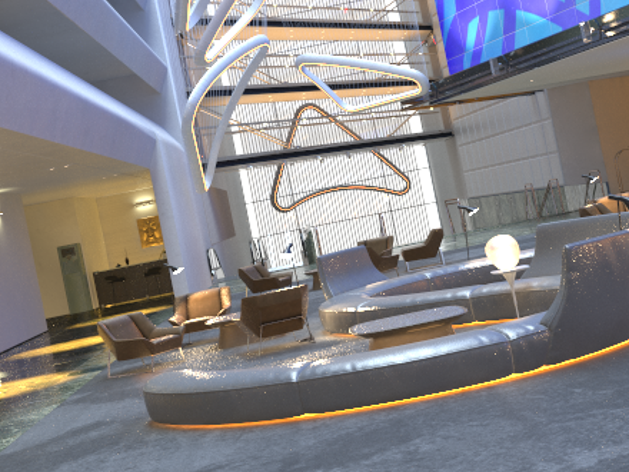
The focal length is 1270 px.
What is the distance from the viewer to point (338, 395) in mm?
10246

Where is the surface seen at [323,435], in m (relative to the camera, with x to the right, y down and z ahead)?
(0.07, 1.49, 9.54)

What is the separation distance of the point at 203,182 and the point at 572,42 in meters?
11.0

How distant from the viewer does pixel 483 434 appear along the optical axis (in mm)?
8420

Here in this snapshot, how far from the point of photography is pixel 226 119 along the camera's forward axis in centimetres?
3558

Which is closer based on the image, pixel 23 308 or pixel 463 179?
pixel 23 308

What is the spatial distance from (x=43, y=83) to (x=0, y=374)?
5908 millimetres

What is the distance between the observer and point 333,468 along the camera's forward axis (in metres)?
8.28

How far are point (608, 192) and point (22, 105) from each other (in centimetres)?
2610

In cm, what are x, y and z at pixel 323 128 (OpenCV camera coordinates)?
(37, -432, 5060)

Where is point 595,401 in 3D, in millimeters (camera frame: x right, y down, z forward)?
(1935, 1136, 8764)

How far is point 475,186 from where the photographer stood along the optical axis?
5768 cm

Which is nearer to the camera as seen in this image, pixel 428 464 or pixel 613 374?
pixel 428 464

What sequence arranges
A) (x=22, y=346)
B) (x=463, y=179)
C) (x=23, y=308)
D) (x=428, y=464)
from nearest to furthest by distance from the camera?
(x=428, y=464)
(x=22, y=346)
(x=23, y=308)
(x=463, y=179)

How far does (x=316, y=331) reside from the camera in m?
17.7

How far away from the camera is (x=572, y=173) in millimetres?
45601

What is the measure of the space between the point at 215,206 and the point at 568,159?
12.9m

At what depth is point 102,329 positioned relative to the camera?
1680 cm

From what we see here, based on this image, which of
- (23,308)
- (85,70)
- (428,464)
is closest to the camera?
(428,464)

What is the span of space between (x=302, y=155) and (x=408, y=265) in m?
23.0

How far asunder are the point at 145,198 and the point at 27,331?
45.8 feet

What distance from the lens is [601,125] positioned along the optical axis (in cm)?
4582

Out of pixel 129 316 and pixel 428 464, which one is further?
pixel 129 316
